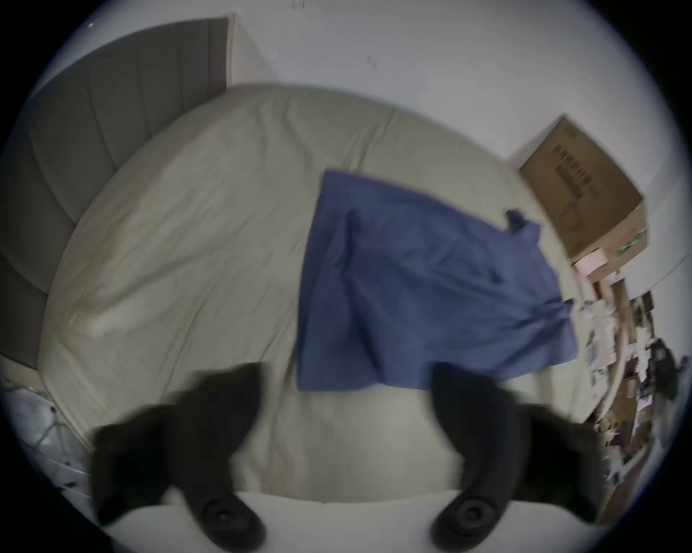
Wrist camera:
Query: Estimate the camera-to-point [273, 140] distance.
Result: 11.9 inches
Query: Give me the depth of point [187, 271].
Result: 7.1 inches
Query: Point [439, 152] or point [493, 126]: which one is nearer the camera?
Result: Point [439, 152]
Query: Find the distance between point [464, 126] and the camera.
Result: 26.2 inches
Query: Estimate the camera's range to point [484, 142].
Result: 27.7 inches
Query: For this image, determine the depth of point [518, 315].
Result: 9.8 inches
